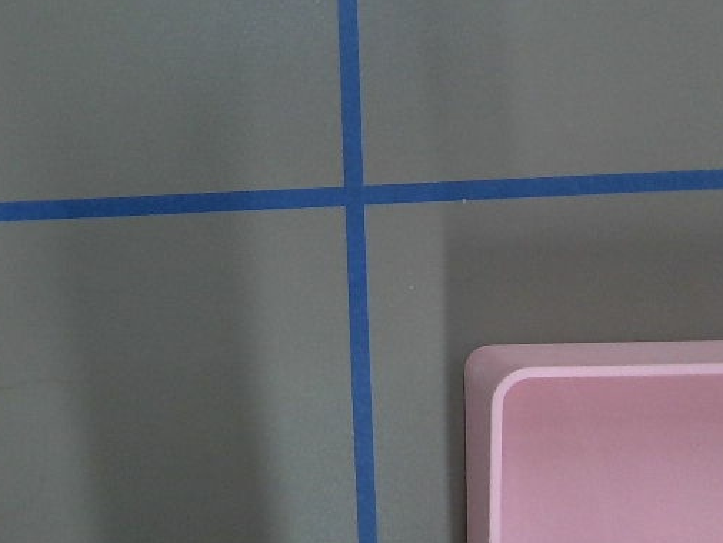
depth to the point at <670, 290>: 35.2 centimetres
lens-to-point at <92, 396> distance: 34.6 centimetres
the point at <416, 467> range from camera: 35.3 centimetres
the point at <445, 330> depth estimate: 35.0 centimetres
the point at <639, 300> depth: 35.2 centimetres
